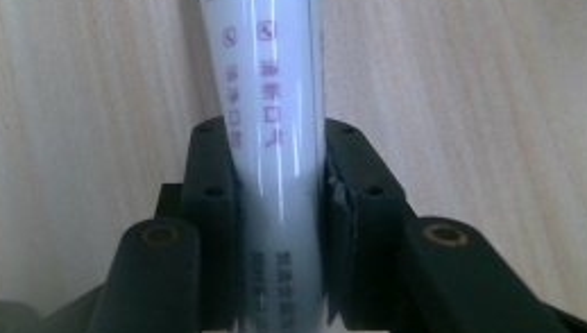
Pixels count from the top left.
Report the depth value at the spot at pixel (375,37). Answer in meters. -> 0.118 meters.
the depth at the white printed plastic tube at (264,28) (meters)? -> 0.074 meters.
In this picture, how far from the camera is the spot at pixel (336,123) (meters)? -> 0.116 meters.
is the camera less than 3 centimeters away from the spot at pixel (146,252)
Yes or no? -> No.
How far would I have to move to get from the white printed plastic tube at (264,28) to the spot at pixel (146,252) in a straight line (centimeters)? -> 3.7 centimeters.
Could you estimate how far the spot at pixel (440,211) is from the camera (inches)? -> 4.9 inches.
